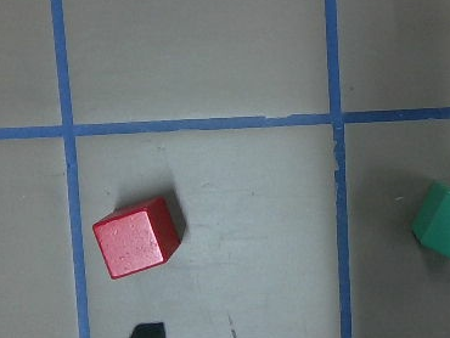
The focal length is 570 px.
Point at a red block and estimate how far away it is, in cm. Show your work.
Location: (136, 237)
Endpoints: (102, 249), (174, 225)
Size in the image = sqrt((174 - 102)**2 + (249 - 225)**2) = 76 px
Physical size ~ 6.5 cm
Distance = focal length * physical size / size in the image = 570 * 6.5 / 76 = 48.8 cm
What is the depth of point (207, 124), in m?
0.49
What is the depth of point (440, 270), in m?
0.50
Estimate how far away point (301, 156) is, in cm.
49.2
